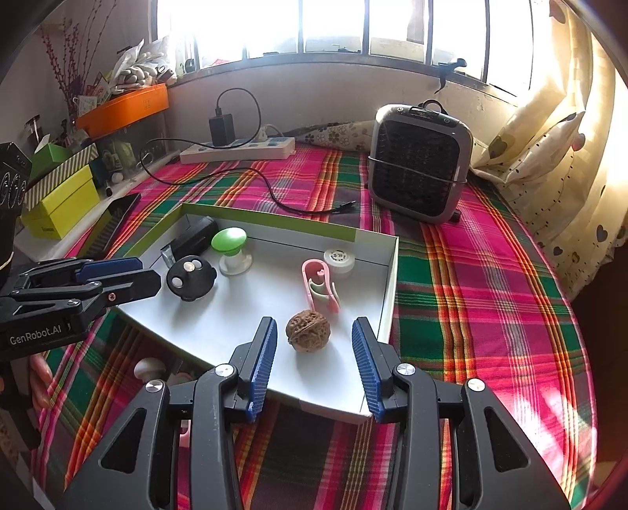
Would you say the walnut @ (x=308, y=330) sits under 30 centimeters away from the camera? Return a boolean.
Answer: true
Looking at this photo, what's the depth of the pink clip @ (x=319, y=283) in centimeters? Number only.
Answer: 19.3
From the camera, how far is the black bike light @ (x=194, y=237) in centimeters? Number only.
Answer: 21.7
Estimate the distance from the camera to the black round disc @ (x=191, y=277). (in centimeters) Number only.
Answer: 19.1
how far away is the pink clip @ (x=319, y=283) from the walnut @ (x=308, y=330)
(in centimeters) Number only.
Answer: 5.2
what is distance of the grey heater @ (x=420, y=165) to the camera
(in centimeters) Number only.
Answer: 23.0
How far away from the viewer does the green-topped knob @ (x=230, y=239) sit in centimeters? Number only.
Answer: 20.2
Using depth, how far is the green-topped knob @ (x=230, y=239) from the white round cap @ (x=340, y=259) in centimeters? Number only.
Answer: 9.6
